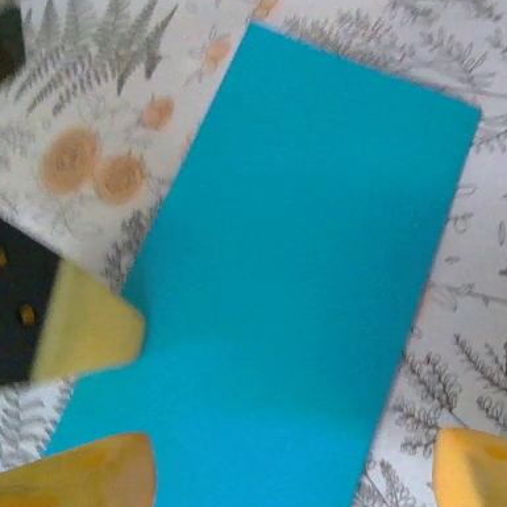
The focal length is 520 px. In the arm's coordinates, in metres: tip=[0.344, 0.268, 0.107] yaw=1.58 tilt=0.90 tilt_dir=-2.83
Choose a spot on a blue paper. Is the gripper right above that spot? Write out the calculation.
Blue paper: at (279, 274)
Going straight down, the gripper lands at: (388, 466)
Offset right in the picture ≈ -0.029 m
Offset up in the picture ≈ 0.064 m
Picture right, in the arm's axes = (cos(yaw), sin(yaw)) = (cos(1.58), sin(1.58)) = (-0.009, 1.000)
Picture up, in the arm's axes = (-sin(yaw), cos(yaw)) = (-1.000, -0.009)
Move = offset right · picture right + offset up · picture up = -0.029 · (-0.009, 1.000) + 0.064 · (-1.000, -0.009) = (-0.064, -0.030) m
Target = tip + move = (0.344, 0.268) + (-0.064, -0.030) = (0.280, 0.238) m
Length of the move = √((-0.064)² + (-0.030)²) = 0.071 m
Lined up (within 0.02 m)? 0.071 ≥ 0.02, so no
